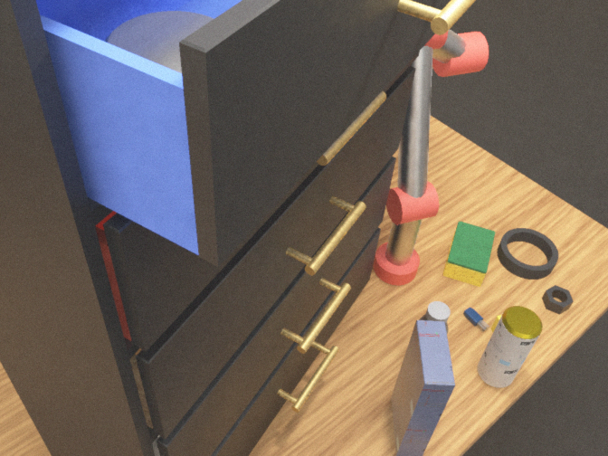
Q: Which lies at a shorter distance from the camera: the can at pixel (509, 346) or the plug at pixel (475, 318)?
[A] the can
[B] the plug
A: A
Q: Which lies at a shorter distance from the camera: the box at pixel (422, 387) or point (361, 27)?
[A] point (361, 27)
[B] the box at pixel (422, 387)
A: A
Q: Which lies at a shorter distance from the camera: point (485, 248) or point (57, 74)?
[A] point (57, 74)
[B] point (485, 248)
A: A
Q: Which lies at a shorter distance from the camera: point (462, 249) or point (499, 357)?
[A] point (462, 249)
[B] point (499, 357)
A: B
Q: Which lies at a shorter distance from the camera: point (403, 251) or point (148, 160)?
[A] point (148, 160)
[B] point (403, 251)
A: A
